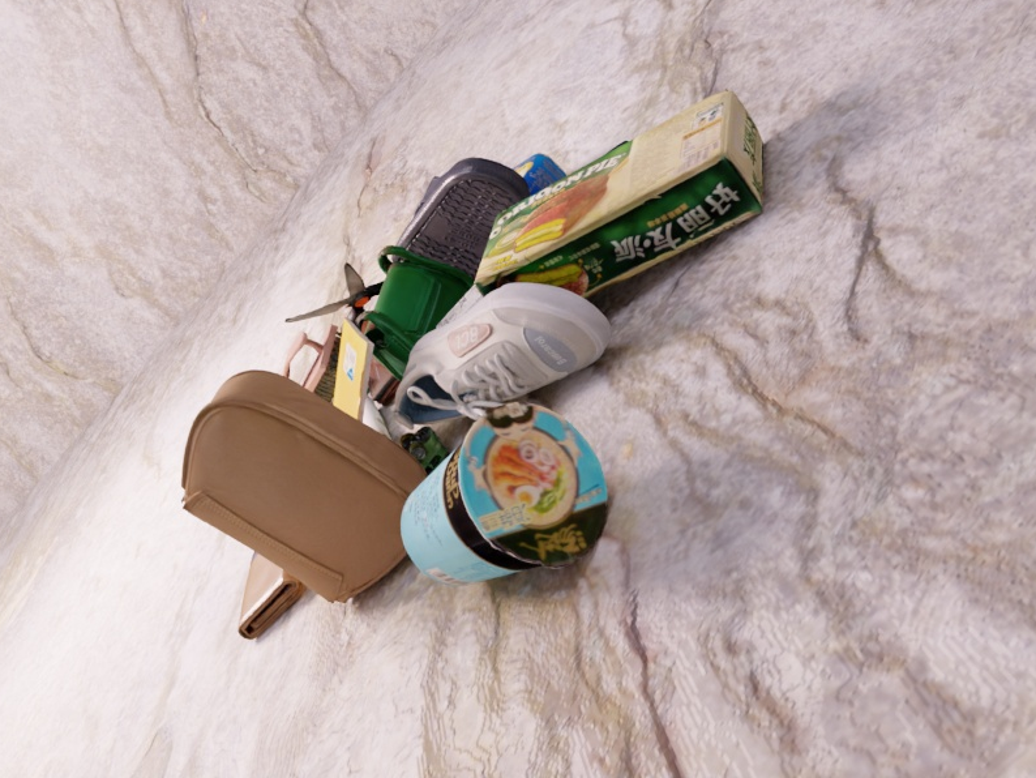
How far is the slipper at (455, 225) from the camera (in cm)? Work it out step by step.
Opposite edges: (497, 162), (432, 260)
Real size parallel to the image plane ~ 12.2 cm
Apparent size = sqrt((497 - 432)**2 + (260 - 162)**2) = 118 px
Focal length ~ 1200 px
Depth = focal length * real size / apparent size = 1200 * 12.2 / 118 = 124.1 cm
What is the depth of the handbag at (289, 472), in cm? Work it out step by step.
Opposite edges: (192, 423), (405, 559)
Real size parallel to the image plane ~ 21.0 cm
Apparent size = sqrt((405 - 192)**2 + (559 - 423)**2) = 253 px
Depth = focal length * real size / apparent size = 1200 * 21.0 / 253 = 99.6 cm
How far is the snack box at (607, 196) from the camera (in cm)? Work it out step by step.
Opposite edges: (475, 283), (761, 139)
Real size parallel to the image plane ~ 26.2 cm
Apparent size = sqrt((761 - 475)**2 + (283 - 139)**2) = 320 px
Depth = focal length * real size / apparent size = 1200 * 26.2 / 320 = 98.2 cm
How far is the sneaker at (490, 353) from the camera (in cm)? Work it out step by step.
Opposite edges: (398, 389), (610, 326)
Real size parallel to the image plane ~ 18.2 cm
Apparent size = sqrt((610 - 398)**2 + (389 - 326)**2) = 221 px
Depth = focal length * real size / apparent size = 1200 * 18.2 / 221 = 98.8 cm
